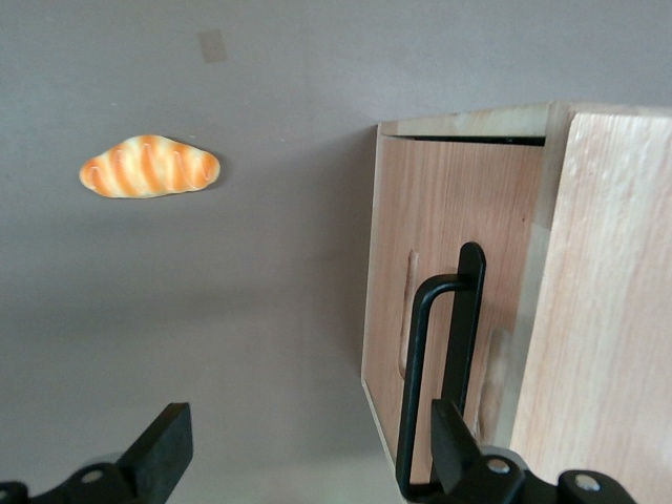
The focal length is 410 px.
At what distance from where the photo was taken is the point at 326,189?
479 mm

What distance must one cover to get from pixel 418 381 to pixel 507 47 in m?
0.40

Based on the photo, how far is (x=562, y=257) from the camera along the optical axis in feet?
0.56

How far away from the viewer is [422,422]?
31.1 centimetres

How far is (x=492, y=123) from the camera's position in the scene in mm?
212

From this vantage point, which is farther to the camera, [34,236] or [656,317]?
[34,236]

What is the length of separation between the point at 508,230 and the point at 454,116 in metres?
0.09

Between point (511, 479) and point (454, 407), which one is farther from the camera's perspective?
point (454, 407)

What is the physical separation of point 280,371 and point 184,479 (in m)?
0.21

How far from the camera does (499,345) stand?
21.5cm

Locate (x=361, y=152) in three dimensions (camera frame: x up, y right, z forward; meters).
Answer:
(0.123, 0.026, 0.474)

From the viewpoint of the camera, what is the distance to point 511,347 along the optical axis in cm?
19.9

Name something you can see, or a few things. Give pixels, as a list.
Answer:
- shallow light-wood top drawer (440, 303)

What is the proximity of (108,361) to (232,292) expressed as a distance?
17.6cm

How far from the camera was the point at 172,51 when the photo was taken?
1.361 ft

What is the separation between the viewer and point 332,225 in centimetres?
49.2

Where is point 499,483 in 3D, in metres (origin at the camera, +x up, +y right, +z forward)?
(-0.054, 0.038, 0.096)

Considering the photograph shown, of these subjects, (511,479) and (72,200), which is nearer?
(511,479)
